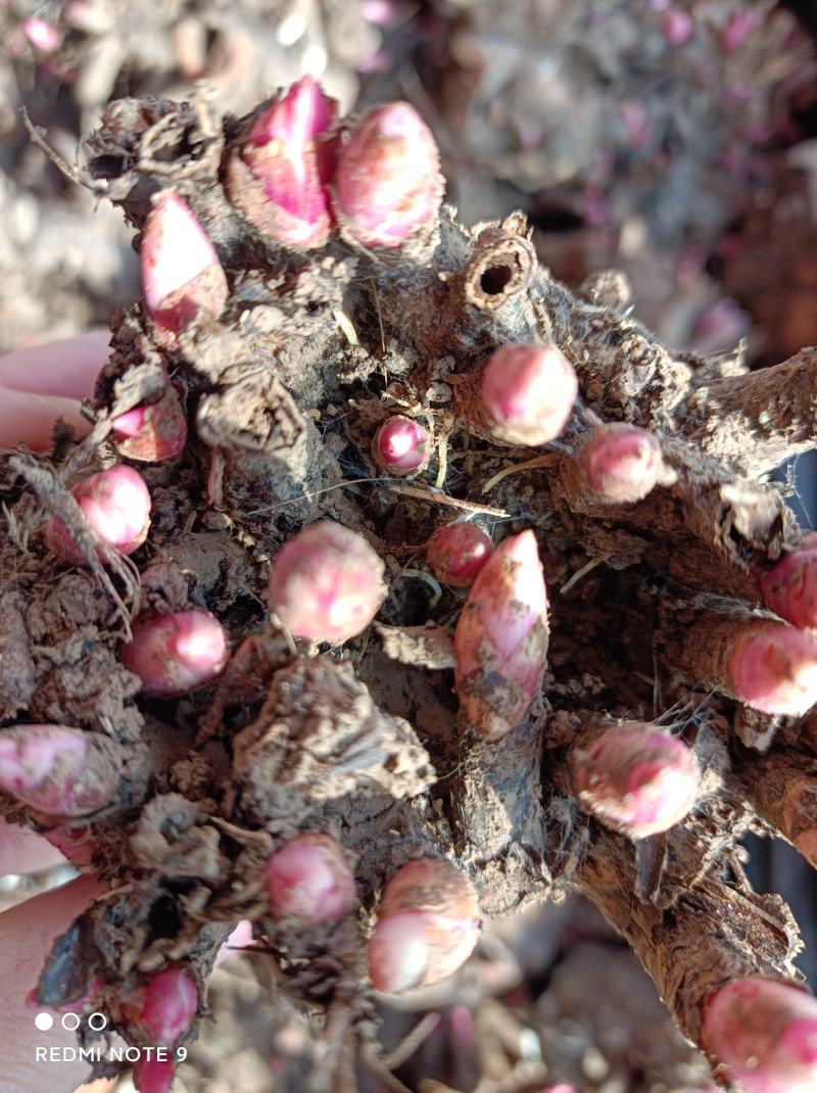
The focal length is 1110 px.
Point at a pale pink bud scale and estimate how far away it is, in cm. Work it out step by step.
Position in the image: (502, 638)
Opposite edges: (487, 734), (518, 535)
Size in pixels = √((518 - 487)² + (734 - 535)²) = 201 px
Actual size ≈ 2.7 cm
Distance from the camera = focal length · actual size / size in pixels = 1110 · 2.7 / 201 = 14.9 cm
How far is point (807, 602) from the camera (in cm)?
14.3
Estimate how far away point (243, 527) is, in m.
0.170
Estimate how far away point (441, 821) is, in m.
0.161
